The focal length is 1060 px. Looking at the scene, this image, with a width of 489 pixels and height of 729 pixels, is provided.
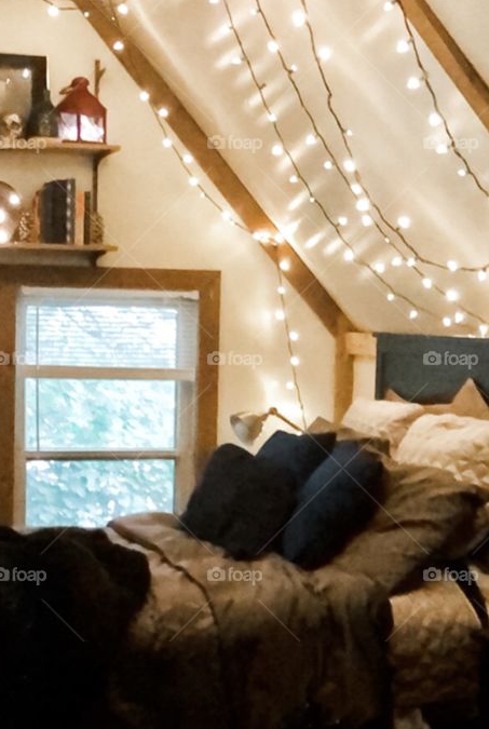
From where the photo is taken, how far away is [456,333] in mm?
4373

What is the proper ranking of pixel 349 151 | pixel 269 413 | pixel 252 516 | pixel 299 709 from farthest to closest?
1. pixel 269 413
2. pixel 349 151
3. pixel 252 516
4. pixel 299 709

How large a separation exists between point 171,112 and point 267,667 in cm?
287

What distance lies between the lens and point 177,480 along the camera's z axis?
5.13m

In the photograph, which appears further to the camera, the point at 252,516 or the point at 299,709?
the point at 252,516

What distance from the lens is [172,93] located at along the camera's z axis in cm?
490

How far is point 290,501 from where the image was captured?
3465 millimetres

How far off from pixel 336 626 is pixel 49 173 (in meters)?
2.68

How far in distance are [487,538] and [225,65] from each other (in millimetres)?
2179

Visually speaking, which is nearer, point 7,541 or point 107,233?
point 7,541

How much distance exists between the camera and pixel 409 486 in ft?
10.7

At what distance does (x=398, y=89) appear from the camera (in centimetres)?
354

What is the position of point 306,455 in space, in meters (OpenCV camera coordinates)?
(0.20, 0.30, 3.63)

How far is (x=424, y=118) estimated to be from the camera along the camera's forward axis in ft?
11.7

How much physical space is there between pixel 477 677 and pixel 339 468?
28.2 inches

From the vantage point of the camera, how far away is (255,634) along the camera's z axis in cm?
289

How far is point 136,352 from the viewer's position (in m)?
5.02

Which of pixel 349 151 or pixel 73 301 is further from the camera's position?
pixel 73 301

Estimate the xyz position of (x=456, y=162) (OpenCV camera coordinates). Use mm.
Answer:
(705, -677, 3571)

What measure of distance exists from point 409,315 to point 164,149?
54.6 inches

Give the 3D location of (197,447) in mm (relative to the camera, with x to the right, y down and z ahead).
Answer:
(-229, 395, 5089)

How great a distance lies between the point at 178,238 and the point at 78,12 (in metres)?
1.14

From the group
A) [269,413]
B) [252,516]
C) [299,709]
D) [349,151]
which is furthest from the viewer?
[269,413]
